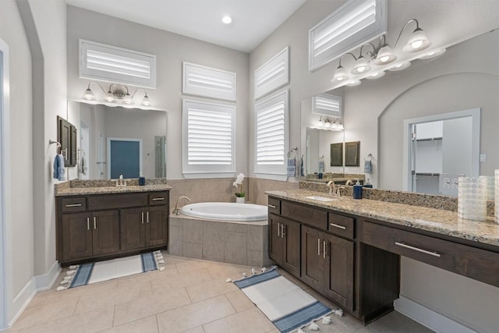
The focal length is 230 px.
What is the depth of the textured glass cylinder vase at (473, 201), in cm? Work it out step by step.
Edges: (472, 177), (471, 220)
Actual size: about 27.1 cm
Apparent size = sqrt((472 - 471)^2 + (220 - 177)^2) = 43 px
Depth = focal length * actual size / apparent size = 230 * 27.1 / 43 = 145.0 cm
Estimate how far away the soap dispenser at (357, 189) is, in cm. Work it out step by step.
Edges: (357, 179), (357, 199)
Actual size: about 19.9 cm
Apparent size = 199 - 179 = 20 px
Depth = focal length * actual size / apparent size = 230 * 19.9 / 20 = 228.8 cm
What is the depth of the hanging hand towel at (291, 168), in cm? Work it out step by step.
Edges: (291, 158), (291, 176)
Actual size: about 26.2 cm
Apparent size = 176 - 158 = 18 px
Depth = focal length * actual size / apparent size = 230 * 26.2 / 18 = 334.8 cm
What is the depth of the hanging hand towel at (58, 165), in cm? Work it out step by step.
Edges: (59, 153), (59, 180)
Actual size: about 29.1 cm
Apparent size = 180 - 153 = 27 px
Depth = focal length * actual size / apparent size = 230 * 29.1 / 27 = 247.9 cm
